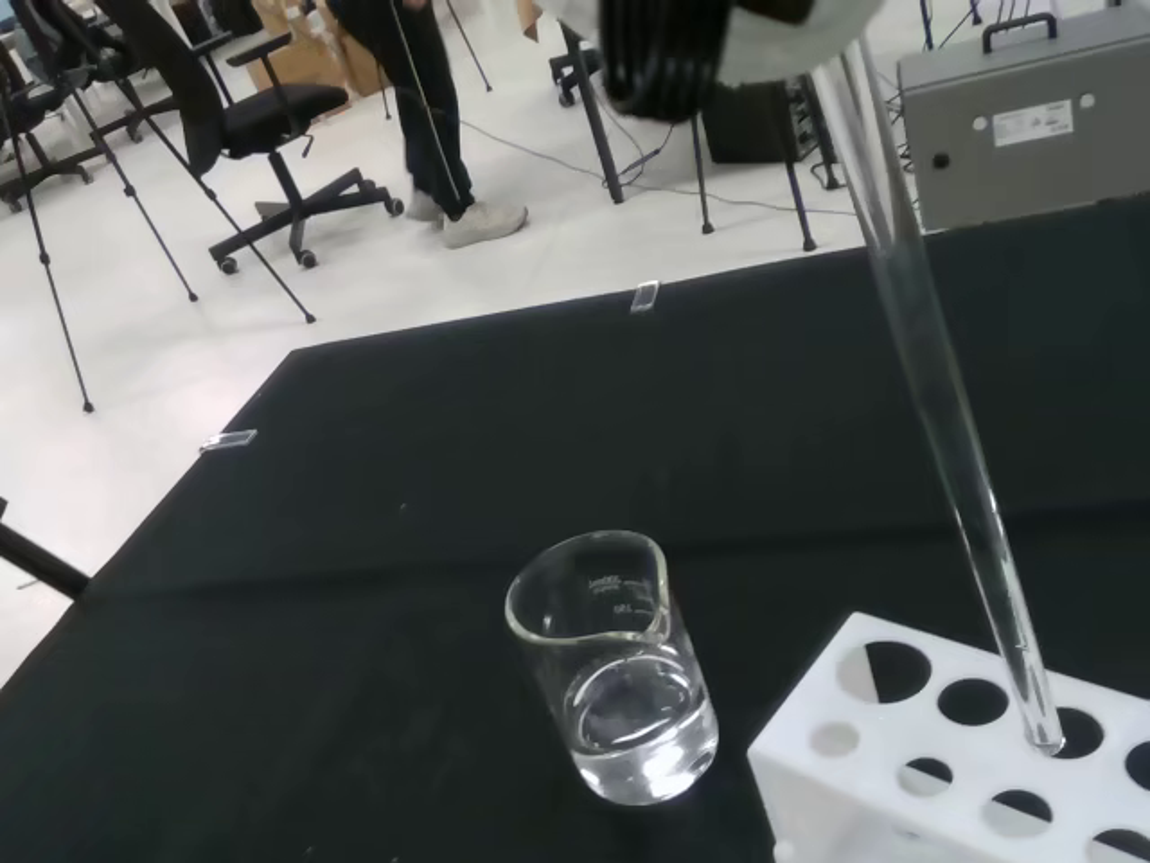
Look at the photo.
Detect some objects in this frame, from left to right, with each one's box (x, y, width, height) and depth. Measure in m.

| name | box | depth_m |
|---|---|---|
| black office chair | [0, 45, 99, 167] | 5.541 |
| black tripod | [0, 498, 90, 103] | 0.754 |
| black office chair | [97, 0, 305, 275] | 3.666 |
| cardboard box | [248, 0, 138, 97] | 5.043 |
| glass beaker | [505, 532, 214, 273] | 0.486 |
| black tripod | [690, 83, 128, 169] | 2.909 |
| white test tube rack | [749, 615, 401, 248] | 0.340 |
| gray metal case | [898, 4, 252, 224] | 2.102 |

